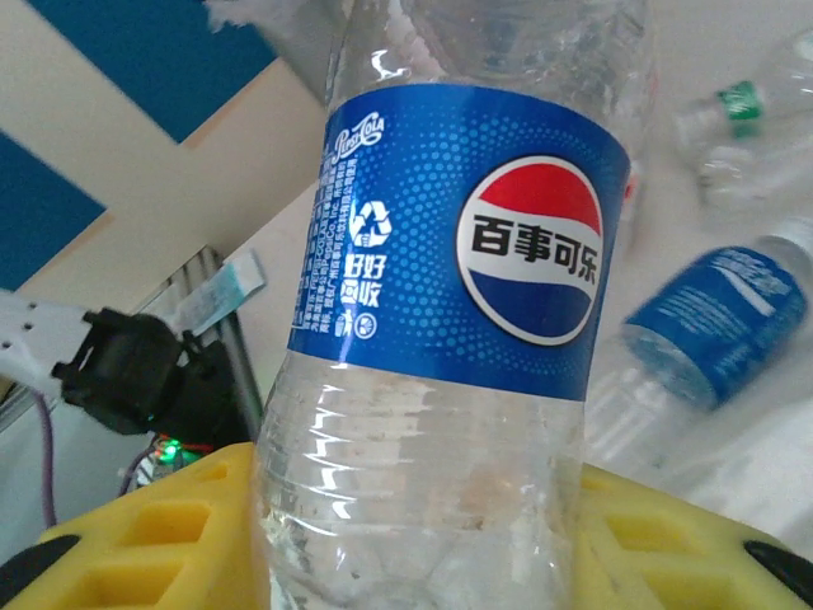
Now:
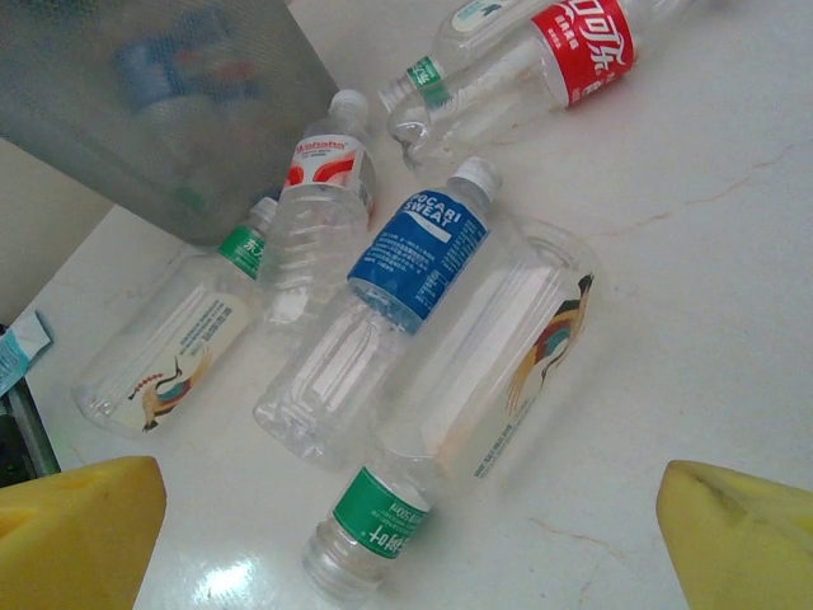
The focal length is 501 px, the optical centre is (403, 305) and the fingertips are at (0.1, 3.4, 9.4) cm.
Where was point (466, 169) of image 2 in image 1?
[794, 231]
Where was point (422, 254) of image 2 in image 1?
[734, 322]
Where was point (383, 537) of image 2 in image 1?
out of view
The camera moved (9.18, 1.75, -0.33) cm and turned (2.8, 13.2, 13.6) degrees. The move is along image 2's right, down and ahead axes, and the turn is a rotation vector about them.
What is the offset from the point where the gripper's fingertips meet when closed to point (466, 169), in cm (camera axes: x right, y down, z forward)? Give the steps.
In image 1: (794, 231)
Lens distortion: small
Corrected for the turn = (794, 231) rotated by (-2.8, -13.2, -13.6) degrees = (612, 199)
Shift in x = 612 - 466 = 146 px
Pixels from centre = 612 - 403 = 209 px
Depth = (focal length * move right - pixels from centre * move ahead) / shift = (501 * 9.18 - 209 * (-0.33)) / 146 = (4599.18 - (-68.97)) / 146 = 4668.15 / 146 = 32.0 cm
Right of the camera = (x - centre x) * depth / focal length = (466 - 403) * 32.0 / 501 = 4.0 cm
Down from the camera = (y - centre y) * depth / focal length = (169 - 305) * 32.0 / 501 = -8.7 cm
From the fingertips = (right, down, depth) - fingertips = (4.0, -8.7, 32.0) - (0.1, 3.4, 9.4) = (3.9, -12.1, 22.6) cm
Would closing now pinch that exact spot? no
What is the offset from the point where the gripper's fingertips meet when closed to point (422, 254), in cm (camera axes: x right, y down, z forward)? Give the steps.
In image 1: (734, 322)
Lens distortion: small
Corrected for the turn = (734, 322) rotated by (-2.8, -13.2, -13.6) degrees = (587, 286)
Shift in x = 587 - 422 = 165 px
Pixels from centre = 587 - 403 = 184 px
Depth = (focal length * move right - pixels from centre * move ahead) / shift = (501 * 9.18 - 184 * (-0.33)) / 165 = (4599.18 - (-60.72)) / 165 = 4659.9 / 165 = 28.2 cm
Right of the camera = (x - centre x) * depth / focal length = (422 - 403) * 28.2 / 501 = 1.1 cm
Down from the camera = (y - centre y) * depth / focal length = (254 - 305) * 28.2 / 501 = -2.9 cm
From the fingertips = (right, down, depth) - fingertips = (1.1, -2.9, 28.2) - (0.1, 3.4, 9.4) = (1.0, -6.3, 18.8) cm
Would closing now pinch that exact spot? no
